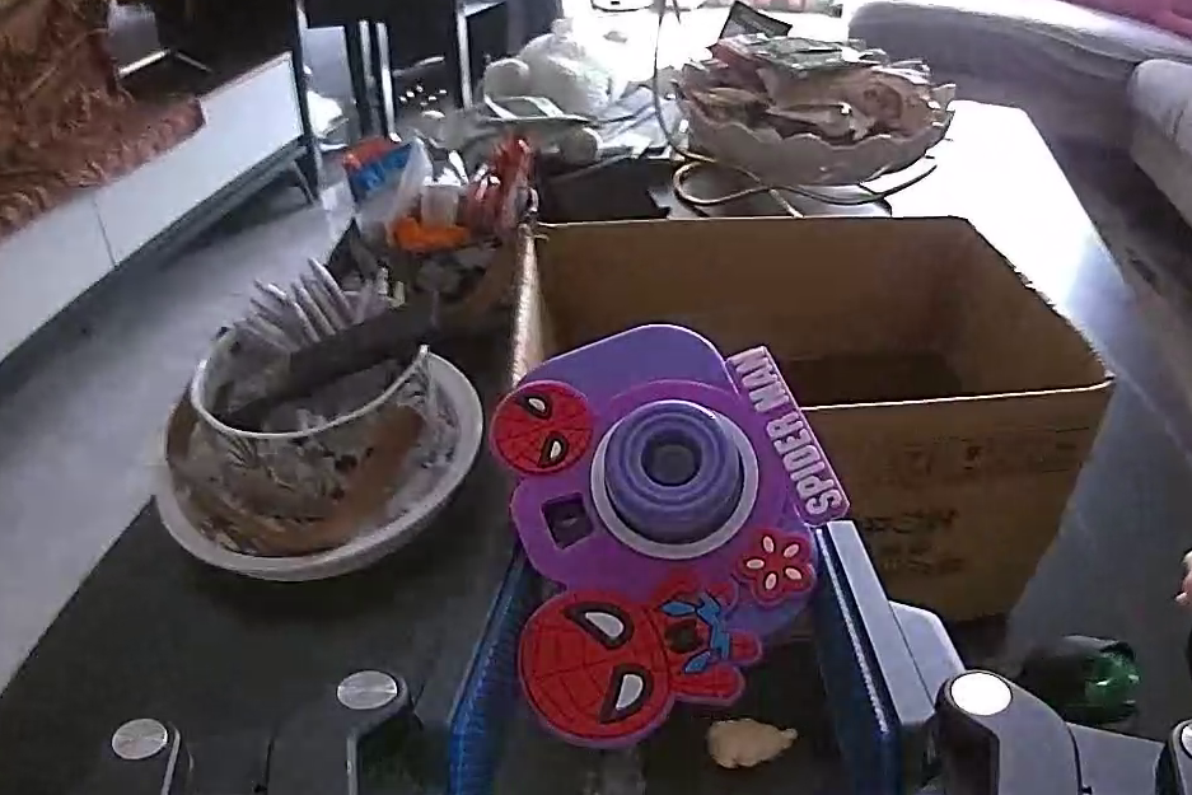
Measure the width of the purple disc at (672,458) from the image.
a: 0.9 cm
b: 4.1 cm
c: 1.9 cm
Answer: c
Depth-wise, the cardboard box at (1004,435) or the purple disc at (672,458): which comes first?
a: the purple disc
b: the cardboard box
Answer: a
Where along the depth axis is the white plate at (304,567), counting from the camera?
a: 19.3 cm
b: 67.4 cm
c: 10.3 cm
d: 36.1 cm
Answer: d
